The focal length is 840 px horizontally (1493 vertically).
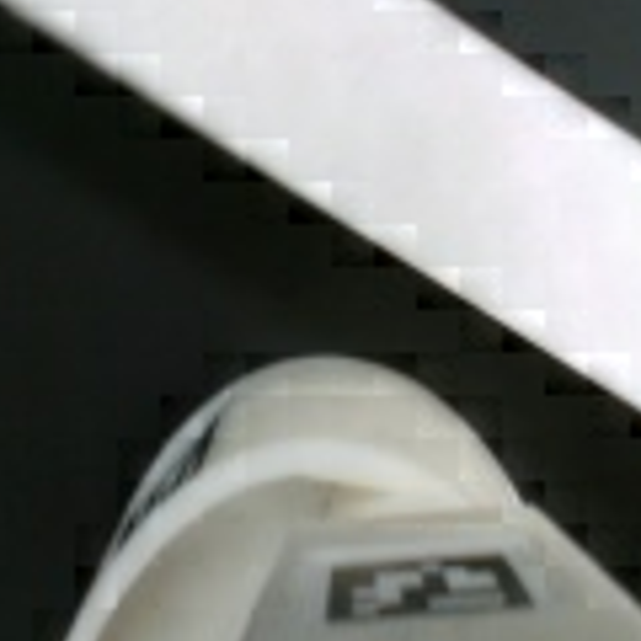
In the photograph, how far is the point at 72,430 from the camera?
0.519 ft

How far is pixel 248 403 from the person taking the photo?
12.2 cm

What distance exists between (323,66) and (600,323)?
0.04 m

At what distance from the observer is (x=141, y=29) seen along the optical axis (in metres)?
0.12

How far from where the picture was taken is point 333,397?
4.68 inches

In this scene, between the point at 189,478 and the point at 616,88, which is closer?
the point at 189,478

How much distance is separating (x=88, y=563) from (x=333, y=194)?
0.07 metres

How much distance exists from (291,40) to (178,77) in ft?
0.05

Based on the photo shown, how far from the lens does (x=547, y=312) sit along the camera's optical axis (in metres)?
0.12

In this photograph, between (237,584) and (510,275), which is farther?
(237,584)

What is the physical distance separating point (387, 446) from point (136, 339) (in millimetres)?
61

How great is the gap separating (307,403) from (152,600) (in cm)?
4.6

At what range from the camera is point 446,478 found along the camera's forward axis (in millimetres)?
111

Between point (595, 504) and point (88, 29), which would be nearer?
point (88, 29)

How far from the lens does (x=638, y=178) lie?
0.384ft

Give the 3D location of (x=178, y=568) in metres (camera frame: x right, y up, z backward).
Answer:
(-0.025, -0.025, -0.150)

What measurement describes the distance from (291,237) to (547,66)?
0.05 m

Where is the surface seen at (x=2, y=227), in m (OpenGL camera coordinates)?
(-0.056, 0.009, -0.154)

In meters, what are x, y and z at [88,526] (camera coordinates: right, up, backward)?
(-0.043, -0.022, -0.160)

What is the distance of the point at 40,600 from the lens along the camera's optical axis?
0.16 m

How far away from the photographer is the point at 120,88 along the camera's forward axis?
0.15 m
